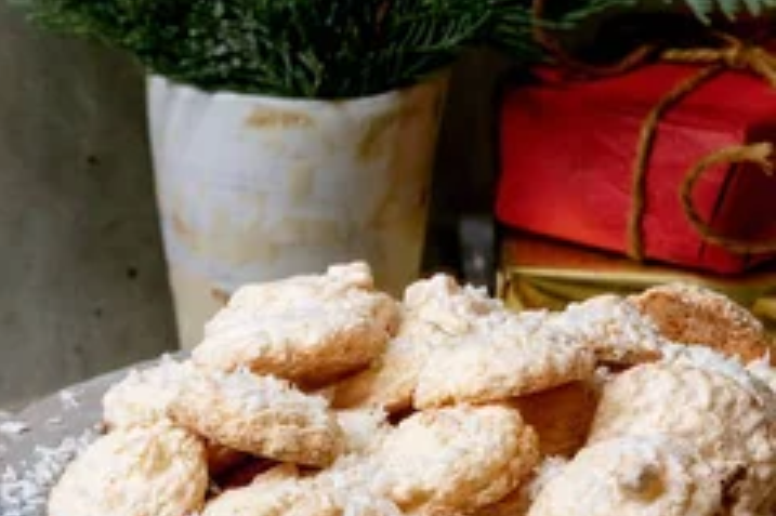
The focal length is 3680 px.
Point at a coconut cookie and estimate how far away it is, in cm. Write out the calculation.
Pixel: (300, 326)
Endpoints: (196, 348), (394, 313)
Apparent span = sqrt((394 - 196)^2 + (348 - 313)^2) = 201 px
True span ≈ 5.0 cm
Distance = focal length * true span / apparent span = 3680 * 5.0 / 201 = 91.5 cm
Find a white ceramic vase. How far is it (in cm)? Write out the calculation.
Pixel: (287, 186)
Endpoints: (160, 209), (430, 163)
Apparent span = sqrt((430 - 160)^2 + (209 - 163)^2) = 274 px
True span ≈ 8.9 cm
Distance = focal length * true span / apparent span = 3680 * 8.9 / 274 = 119.5 cm
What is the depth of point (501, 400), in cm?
87.2
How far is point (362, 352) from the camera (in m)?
0.908
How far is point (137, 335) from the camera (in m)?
1.419
